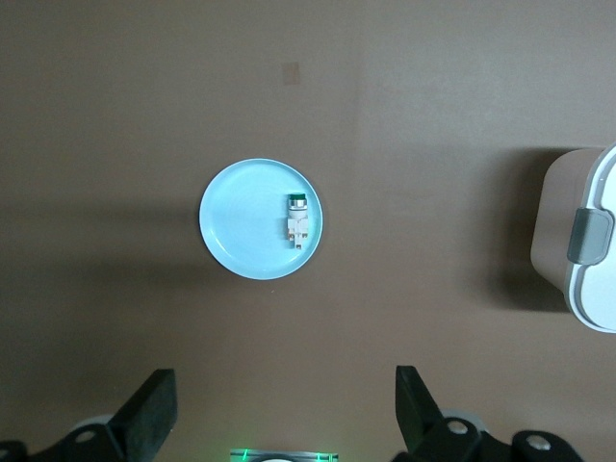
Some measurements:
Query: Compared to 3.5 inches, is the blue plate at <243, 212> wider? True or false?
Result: true
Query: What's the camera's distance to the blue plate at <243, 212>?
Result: 57.4 centimetres
